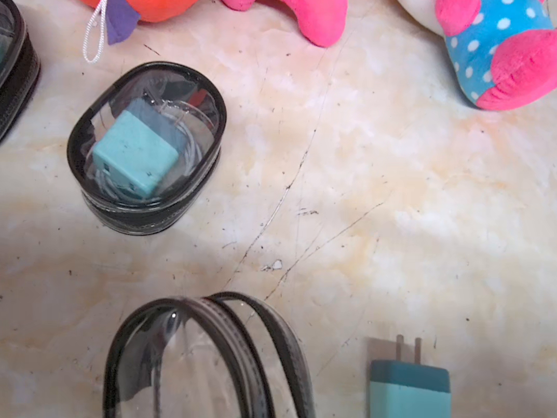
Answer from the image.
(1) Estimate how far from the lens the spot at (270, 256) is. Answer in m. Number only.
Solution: 0.238
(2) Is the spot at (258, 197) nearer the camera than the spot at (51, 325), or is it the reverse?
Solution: spot at (51, 325)
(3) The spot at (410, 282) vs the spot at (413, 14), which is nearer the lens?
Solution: spot at (410, 282)
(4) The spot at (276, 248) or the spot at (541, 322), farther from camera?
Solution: spot at (541, 322)
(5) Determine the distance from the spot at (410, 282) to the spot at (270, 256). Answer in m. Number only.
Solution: 0.105
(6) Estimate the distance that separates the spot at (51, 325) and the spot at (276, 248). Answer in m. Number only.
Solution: 0.145
